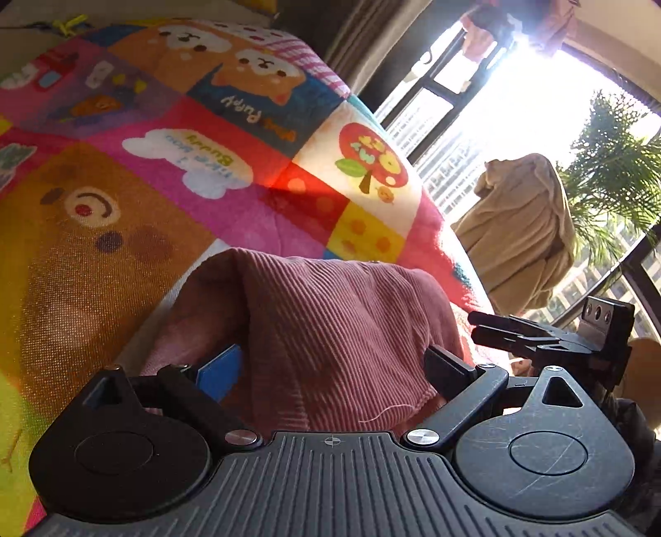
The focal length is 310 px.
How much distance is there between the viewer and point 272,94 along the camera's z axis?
1.332ft

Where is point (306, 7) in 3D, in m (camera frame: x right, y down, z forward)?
(-0.089, -0.969, 0.815)

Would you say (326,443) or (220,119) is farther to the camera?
(220,119)

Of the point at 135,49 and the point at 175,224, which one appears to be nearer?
the point at 175,224

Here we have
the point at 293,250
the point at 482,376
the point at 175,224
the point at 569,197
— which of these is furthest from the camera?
the point at 569,197

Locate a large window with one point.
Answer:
[516, 103]

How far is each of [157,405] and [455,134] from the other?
3.034 metres

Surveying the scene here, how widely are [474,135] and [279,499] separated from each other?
9.741 feet

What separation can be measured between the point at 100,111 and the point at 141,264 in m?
0.286

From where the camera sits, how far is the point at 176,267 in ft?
0.682

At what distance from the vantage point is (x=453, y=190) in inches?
101.58

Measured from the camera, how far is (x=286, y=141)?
15.80 inches

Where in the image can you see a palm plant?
(611,165)

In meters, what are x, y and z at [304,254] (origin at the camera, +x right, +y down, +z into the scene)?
(-0.028, -0.020, 0.329)

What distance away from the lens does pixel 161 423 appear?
0.197 ft

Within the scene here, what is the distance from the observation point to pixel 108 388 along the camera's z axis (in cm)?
7.5

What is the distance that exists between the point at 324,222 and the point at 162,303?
0.251 metres

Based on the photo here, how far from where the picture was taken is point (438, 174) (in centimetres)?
268.0

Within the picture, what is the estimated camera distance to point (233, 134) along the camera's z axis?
377 mm
